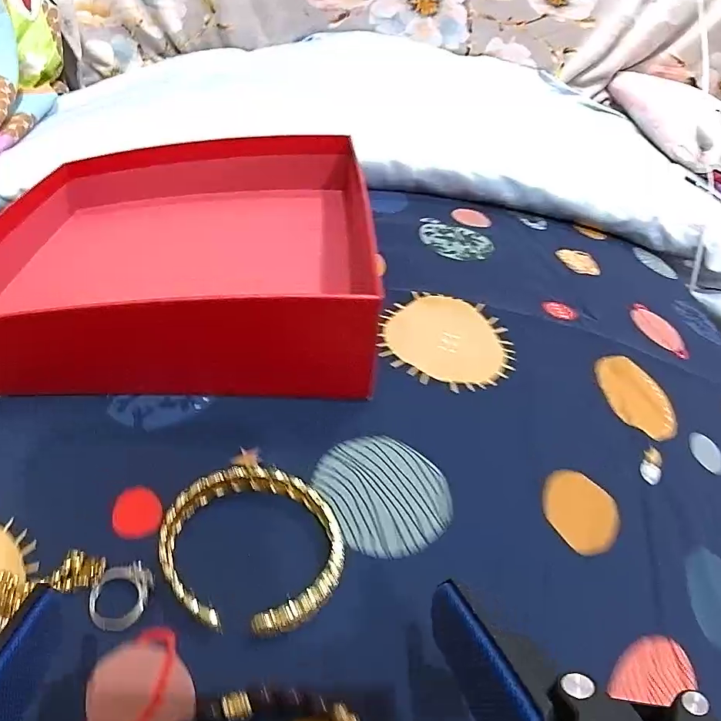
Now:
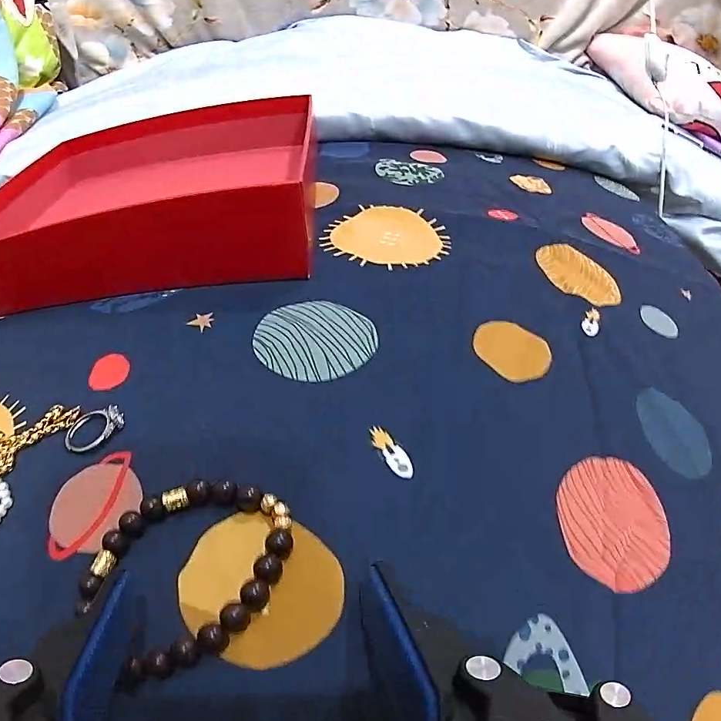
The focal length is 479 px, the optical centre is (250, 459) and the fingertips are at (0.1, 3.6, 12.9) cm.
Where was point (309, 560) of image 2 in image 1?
out of view
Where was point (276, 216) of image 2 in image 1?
[341, 329]
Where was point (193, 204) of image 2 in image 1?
[243, 306]
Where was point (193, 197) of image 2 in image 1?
[246, 300]
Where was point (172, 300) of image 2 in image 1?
[207, 418]
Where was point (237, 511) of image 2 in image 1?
[304, 717]
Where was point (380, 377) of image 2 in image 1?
[453, 552]
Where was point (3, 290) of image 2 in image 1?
[0, 365]
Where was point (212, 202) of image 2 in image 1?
[266, 306]
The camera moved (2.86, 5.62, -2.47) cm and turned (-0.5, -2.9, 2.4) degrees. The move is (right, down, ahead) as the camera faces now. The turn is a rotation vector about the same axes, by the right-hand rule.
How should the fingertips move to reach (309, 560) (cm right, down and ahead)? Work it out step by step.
Match in image 1: out of view, so can't triangulate
Estimated depth ≈ 13.1 cm
Right of the camera = (x - centre x) × depth / focal length = (309 - 250) × 13.1 / 479 = 1.6 cm
Down from the camera = (y - centre y) × depth / focal length = (560 - 459) × 13.1 / 479 = 2.8 cm
Offset = (right, down, depth) - fingertips = (1.6, 2.8, 13.1) - (0.1, 3.6, 12.9) = (1.5, -0.8, 0.2) cm
If I closed now, would that point be between the fingertips? yes
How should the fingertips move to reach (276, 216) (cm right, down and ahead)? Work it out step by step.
Match in image 1: (341, 329)
Lens distortion: too large to triangulate
Estimated depth ≈ 18.4 cm
Right of the camera ≈ 1.1 cm
Down from the camera ≈ -10.3 cm
Offset = (right, down, depth) - fingertips = (1.1, -10.3, 18.4) - (0.1, 3.6, 12.9) = (1.0, -13.9, 5.5) cm
If I closed now, would that point be between the fingertips? no
